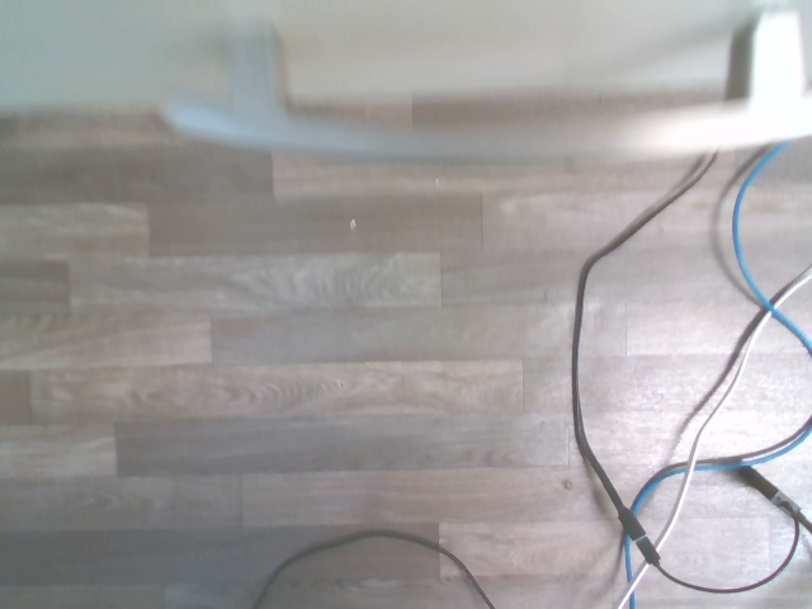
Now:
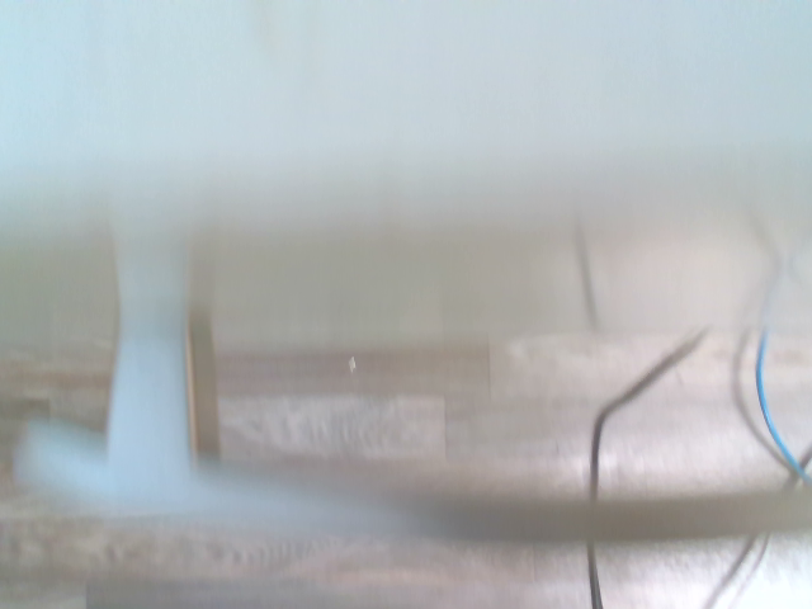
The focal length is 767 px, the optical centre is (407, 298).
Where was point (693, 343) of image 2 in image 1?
[675, 197]
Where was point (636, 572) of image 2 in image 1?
[615, 404]
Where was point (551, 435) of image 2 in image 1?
[539, 284]
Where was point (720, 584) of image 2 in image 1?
[691, 411]
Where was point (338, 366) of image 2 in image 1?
[340, 225]
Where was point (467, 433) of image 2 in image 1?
[461, 284]
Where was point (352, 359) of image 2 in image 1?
[352, 221]
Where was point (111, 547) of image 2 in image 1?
[135, 391]
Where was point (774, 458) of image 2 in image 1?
[747, 298]
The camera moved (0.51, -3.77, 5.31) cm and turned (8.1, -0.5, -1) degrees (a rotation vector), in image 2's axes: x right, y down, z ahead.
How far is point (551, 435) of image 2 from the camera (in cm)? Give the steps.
Same point in image 1: (539, 284)
Lens distortion: small
Corrected for the turn = (539, 284) rotated by (-8.1, 0.5, 1) degrees = (546, 395)
Shift in y = 395 - 435 = -40 px
Pixels from centre = 395 - 298 = 97 px
Depth = (focal length × move down - pixels from centre × move ahead) / shift = (767 × (-3.77) - 97 × 5.31) / (-40) = (-2891.59 - 515.07) / (-40) = -3406.66 / (-40) = 85.2 cm
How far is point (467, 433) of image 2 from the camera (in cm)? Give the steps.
Same point in image 1: (461, 284)
Lens distortion: small
Corrected for the turn = (461, 284) rotated by (-8.1, 0.5, 1) degrees = (467, 394)
Shift in y = 394 - 433 = -39 px
Pixels from centre = 394 - 298 = 96 px
Depth = (focal length × move down - pixels from centre × move ahead) / shift = (767 × (-3.77) - 96 × 5.31) / (-39) = (-2891.59 - 509.76) / (-39) = -3401.35 / (-39) = 87.2 cm
